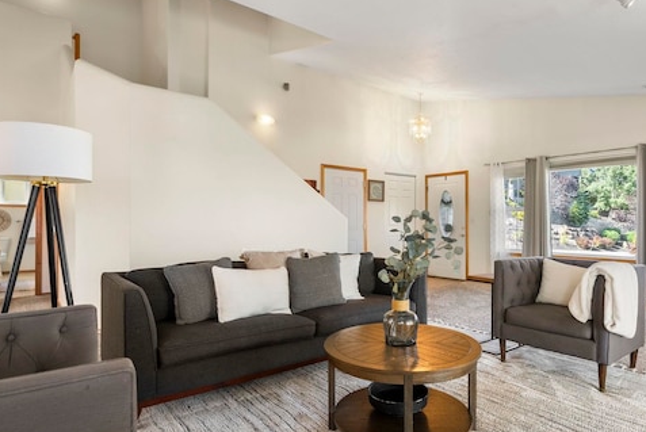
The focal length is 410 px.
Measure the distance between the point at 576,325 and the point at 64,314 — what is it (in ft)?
9.58

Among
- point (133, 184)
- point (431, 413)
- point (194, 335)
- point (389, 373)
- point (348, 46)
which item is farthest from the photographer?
point (348, 46)

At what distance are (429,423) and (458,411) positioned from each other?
0.22m

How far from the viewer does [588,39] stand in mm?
3357

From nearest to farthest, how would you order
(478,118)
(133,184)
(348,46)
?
1. (133,184)
2. (348,46)
3. (478,118)

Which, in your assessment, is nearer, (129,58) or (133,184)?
(133,184)

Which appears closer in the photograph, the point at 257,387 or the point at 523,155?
the point at 257,387

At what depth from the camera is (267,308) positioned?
2.96 meters

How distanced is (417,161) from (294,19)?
4.51 m

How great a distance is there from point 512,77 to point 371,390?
13.7 ft

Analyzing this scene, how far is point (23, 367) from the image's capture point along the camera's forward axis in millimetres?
1667

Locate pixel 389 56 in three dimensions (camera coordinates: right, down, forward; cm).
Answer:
(79, -186, 476)

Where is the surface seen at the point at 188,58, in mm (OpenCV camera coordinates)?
(-1724, -2048, 5567)

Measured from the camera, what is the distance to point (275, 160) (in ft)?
15.9

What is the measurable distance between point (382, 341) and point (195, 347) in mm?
1112

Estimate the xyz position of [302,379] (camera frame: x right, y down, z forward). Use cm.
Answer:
(-13, 113, 287)

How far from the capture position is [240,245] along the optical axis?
4.61 meters

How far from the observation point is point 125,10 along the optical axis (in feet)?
20.5

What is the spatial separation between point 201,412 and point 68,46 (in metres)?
4.99

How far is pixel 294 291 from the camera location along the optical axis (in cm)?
319

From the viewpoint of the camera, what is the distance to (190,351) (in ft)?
8.20

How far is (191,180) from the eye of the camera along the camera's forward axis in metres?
4.31

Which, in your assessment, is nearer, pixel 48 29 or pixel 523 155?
pixel 48 29
